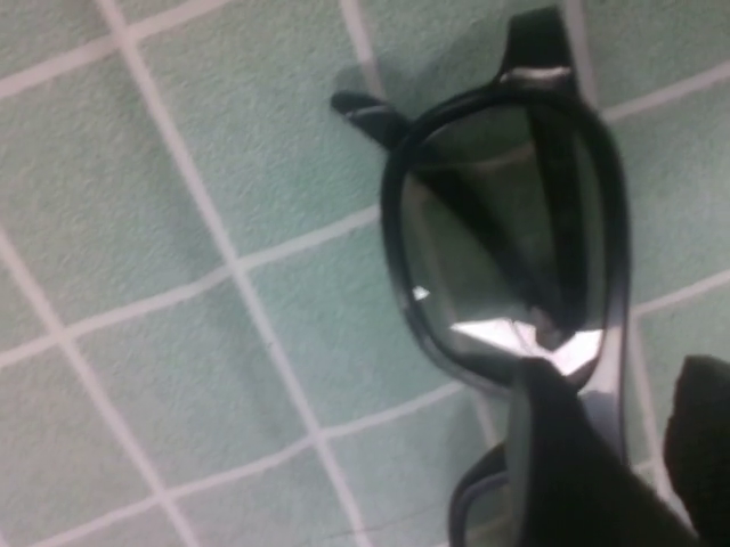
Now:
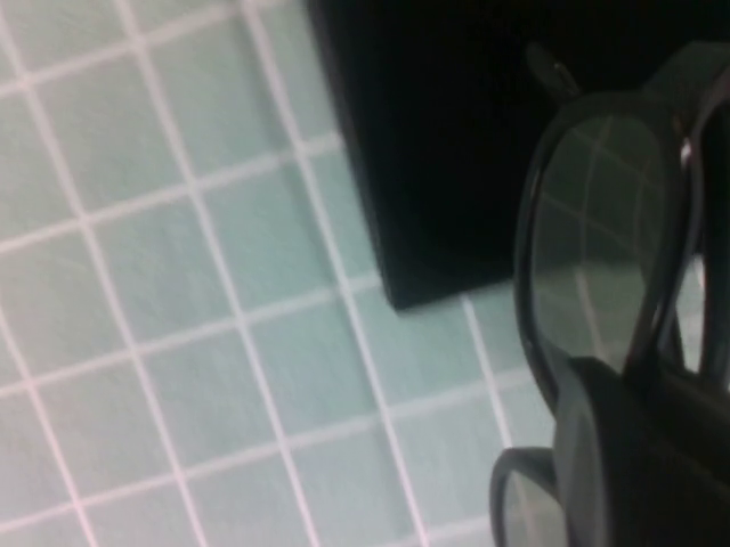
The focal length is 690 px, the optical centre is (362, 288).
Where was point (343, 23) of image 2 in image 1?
out of view
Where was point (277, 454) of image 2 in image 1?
out of view
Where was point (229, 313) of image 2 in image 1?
out of view
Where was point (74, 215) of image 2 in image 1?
out of view
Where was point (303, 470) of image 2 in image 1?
out of view
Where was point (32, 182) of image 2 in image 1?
out of view
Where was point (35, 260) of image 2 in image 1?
out of view
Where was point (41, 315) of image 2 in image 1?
out of view
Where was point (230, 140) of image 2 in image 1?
out of view
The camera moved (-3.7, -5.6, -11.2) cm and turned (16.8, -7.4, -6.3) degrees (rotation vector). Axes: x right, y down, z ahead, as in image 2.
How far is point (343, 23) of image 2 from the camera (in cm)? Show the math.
Same point in image 1: out of view, so can't triangulate
Estimated depth ~ 21.0 cm
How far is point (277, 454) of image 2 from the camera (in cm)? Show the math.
Same point in image 1: out of view, so can't triangulate
Estimated depth ~ 25.4 cm
